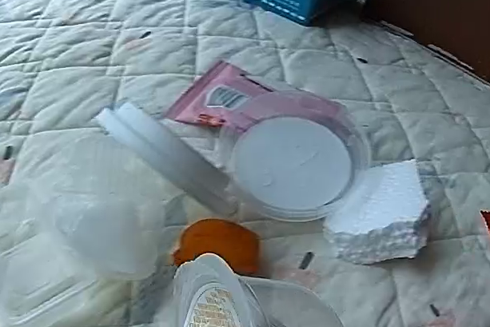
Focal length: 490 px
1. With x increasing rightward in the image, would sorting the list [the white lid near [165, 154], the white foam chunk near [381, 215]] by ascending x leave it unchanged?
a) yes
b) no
a
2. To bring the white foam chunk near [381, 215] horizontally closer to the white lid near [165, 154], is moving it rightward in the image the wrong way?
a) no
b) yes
b
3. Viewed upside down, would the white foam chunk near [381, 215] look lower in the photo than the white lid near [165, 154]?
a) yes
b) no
b
